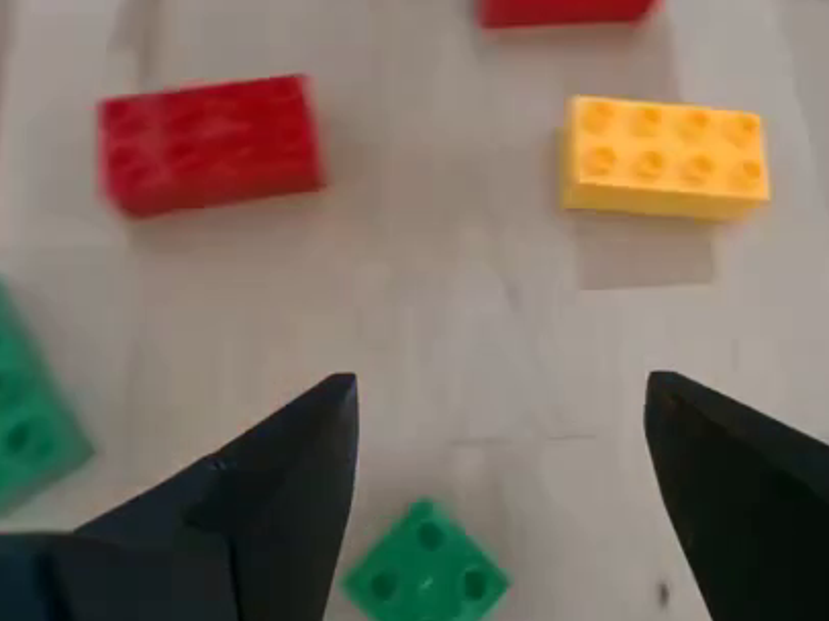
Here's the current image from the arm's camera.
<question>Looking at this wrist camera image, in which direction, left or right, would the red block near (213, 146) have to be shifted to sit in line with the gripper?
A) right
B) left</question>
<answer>A</answer>
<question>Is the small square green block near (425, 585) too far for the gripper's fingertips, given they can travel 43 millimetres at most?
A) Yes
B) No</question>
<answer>A</answer>
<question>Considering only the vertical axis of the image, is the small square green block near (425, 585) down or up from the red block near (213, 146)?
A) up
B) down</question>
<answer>B</answer>
